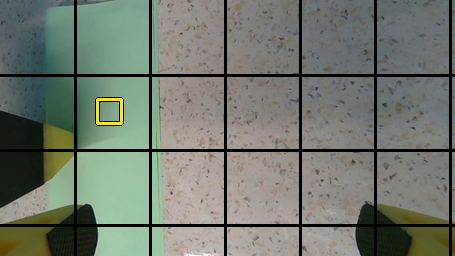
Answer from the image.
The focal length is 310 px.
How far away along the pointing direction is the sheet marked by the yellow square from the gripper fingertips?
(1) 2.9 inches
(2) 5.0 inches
(2)

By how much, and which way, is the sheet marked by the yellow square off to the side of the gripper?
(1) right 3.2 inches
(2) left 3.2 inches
(2)

